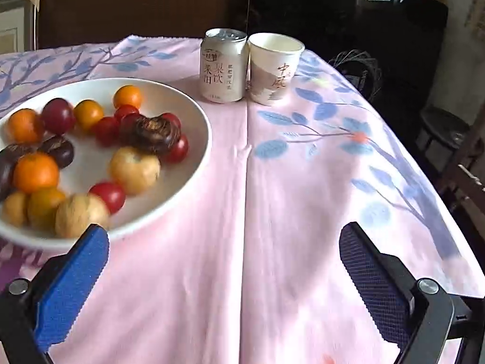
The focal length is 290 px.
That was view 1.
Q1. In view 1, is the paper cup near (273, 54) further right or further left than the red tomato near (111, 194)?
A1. right

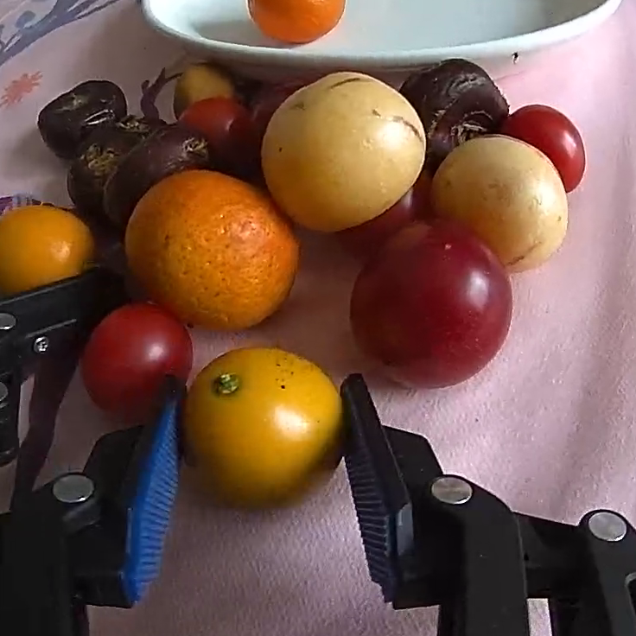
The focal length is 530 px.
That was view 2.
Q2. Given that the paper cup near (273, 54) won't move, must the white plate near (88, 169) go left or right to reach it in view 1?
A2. right

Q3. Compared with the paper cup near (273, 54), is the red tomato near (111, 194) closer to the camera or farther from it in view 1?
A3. closer

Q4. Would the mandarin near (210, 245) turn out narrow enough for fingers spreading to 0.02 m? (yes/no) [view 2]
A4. no

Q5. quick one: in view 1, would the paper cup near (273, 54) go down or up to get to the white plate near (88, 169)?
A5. down

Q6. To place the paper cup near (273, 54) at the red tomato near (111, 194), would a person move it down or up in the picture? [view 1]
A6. down

